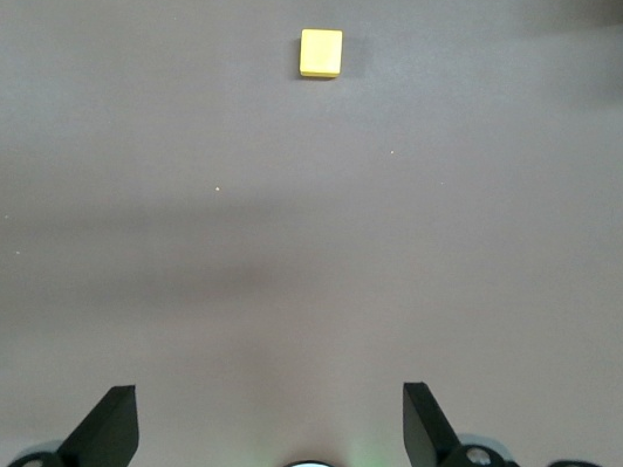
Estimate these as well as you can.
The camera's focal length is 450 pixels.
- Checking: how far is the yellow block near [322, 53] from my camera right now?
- 55.2cm
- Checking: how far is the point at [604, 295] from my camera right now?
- 66.2cm
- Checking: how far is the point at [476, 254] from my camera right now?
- 64.9cm
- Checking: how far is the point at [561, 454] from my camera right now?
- 72.3cm
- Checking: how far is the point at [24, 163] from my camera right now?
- 62.2cm
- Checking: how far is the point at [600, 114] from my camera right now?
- 60.4cm
